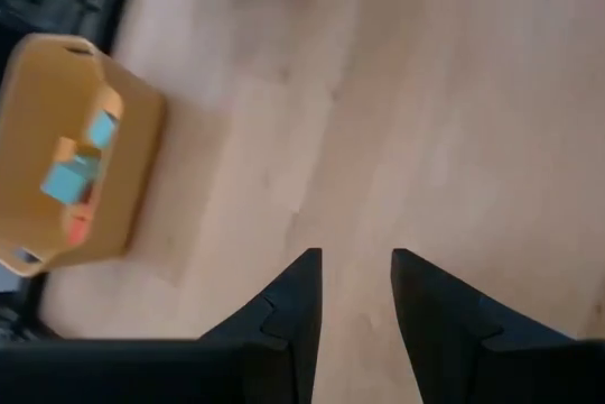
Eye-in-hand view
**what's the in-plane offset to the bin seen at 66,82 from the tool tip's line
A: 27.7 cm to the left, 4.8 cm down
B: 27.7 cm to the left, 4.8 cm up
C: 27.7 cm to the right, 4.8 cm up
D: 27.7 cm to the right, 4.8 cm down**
B

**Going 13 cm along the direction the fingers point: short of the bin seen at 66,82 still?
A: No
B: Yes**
B

